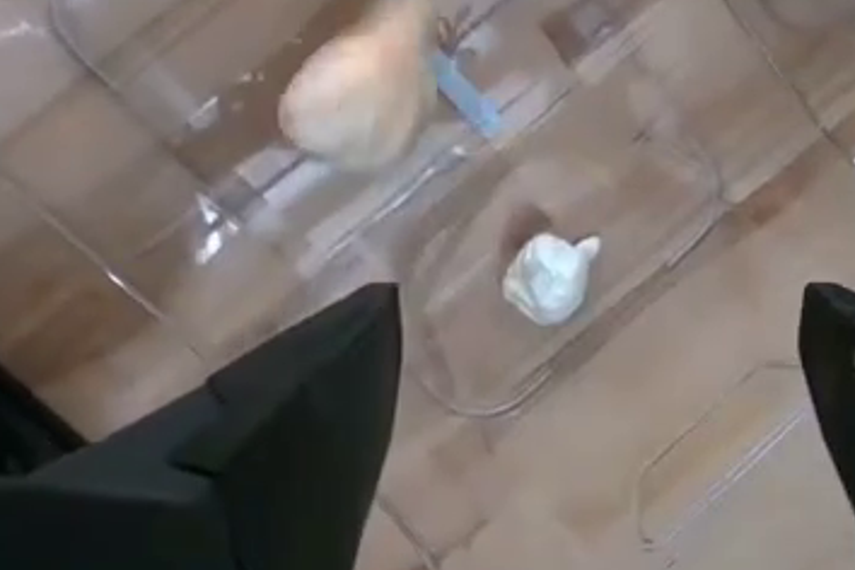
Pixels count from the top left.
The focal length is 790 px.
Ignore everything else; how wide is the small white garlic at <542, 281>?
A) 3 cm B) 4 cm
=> A
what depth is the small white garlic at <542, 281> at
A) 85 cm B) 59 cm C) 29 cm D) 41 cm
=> C
